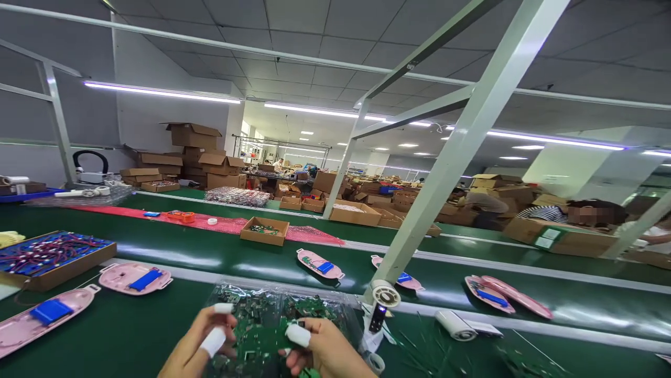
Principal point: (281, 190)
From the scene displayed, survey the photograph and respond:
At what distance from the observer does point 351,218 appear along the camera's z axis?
1187 mm

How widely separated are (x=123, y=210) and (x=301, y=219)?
3.633 ft

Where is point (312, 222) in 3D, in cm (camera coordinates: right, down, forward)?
(23.0, 31.6, 121.0)

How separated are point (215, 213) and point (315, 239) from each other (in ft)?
2.79

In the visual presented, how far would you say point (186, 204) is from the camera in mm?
1264

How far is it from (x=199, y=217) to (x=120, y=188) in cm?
86.5

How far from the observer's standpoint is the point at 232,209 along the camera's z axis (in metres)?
1.33

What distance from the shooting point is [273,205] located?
4.659 ft

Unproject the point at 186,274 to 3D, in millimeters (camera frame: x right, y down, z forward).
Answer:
(-293, 343, 507)

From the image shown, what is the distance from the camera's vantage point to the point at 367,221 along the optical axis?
3.919 ft

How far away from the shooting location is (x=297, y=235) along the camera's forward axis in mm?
905

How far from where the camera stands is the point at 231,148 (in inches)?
155.13

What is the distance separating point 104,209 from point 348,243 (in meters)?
1.36

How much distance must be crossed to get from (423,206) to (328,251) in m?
0.97

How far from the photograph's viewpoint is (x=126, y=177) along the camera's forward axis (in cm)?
138.8

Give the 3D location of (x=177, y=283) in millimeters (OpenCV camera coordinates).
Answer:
(-306, 363, 485)

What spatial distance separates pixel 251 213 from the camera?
4.504 ft
